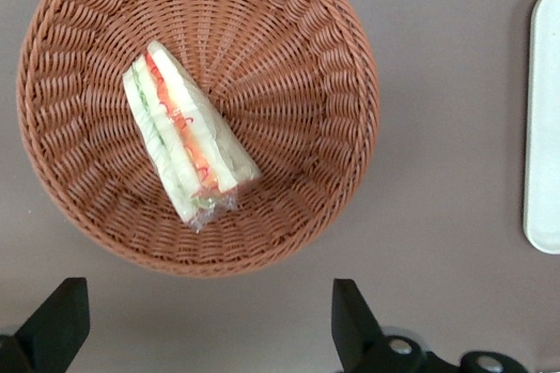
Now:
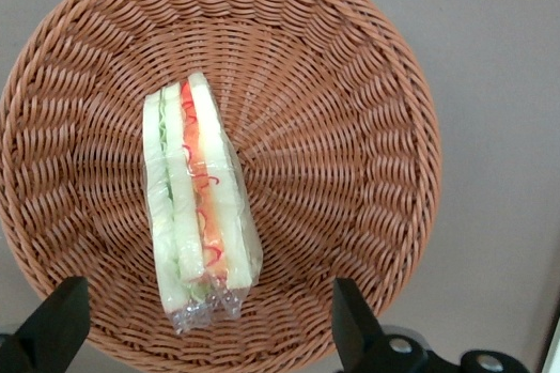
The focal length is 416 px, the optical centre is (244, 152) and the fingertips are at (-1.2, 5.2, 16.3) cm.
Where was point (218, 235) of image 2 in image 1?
[202, 158]
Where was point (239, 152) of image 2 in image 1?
[211, 91]
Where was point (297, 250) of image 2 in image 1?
[287, 151]
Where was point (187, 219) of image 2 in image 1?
[177, 154]
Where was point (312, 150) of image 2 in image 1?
[267, 68]
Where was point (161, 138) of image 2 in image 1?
[143, 103]
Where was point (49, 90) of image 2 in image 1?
[50, 98]
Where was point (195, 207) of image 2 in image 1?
[182, 144]
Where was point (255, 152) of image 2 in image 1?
[223, 86]
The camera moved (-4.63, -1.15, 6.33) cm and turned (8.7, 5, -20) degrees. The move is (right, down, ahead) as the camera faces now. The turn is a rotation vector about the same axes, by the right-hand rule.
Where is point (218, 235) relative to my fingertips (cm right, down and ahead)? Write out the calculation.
In image 1: (202, 158)
Lens distortion: small
Corrected for the turn = (202, 158) rotated by (-8.7, -5, 20) degrees = (154, 199)
Parallax in x = 154 - 218 = -64 px
Pixels from centre = 154 - 244 = -90 px
Depth = (focal length × move right - pixels from centre × move ahead) / parallax = (416 × (-4.63) - (-90) × 6.33) / (-64) = (-1926.08 - (-569.7)) / (-64) = -1356.38 / (-64) = 21.2 cm
Right of the camera = (x - centre x) × depth / focal length = (218 - 244) × 21.2 / 416 = -1.3 cm
Down from the camera = (y - centre y) × depth / focal length = (235 - 152) × 21.2 / 416 = 4.2 cm
Offset = (right, down, depth) - fingertips = (-1.3, 4.2, 21.2) - (-1.2, 5.2, 16.3) = (-0.1, -1.0, 4.9) cm
If I closed now, would that point be between the fingertips? no
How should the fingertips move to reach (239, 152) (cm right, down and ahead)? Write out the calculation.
In image 1: (211, 91)
Lens distortion: small
Corrected for the turn = (211, 91) rotated by (-8.7, -5, 20) degrees = (187, 139)
Parallax in x = 187 - 239 = -52 px
Pixels from centre = 187 - 244 = -57 px
Depth = (focal length × move right - pixels from centre × move ahead) / parallax = (416 × (-4.63) - (-57) × 6.33) / (-52) = (-1926.08 - (-360.81)) / (-52) = -1565.27 / (-52) = 30.1 cm
Right of the camera = (x - centre x) × depth / focal length = (239 - 244) × 30.1 / 416 = -0.4 cm
Down from the camera = (y - centre y) × depth / focal length = (152 - 152) × 30.1 / 416 = 0.0 cm
Offset = (right, down, depth) - fingertips = (-0.4, 0.0, 30.1) - (-1.2, 5.2, 16.3) = (0.8, -5.2, 13.8) cm
If I closed now, would that point be between the fingertips? no
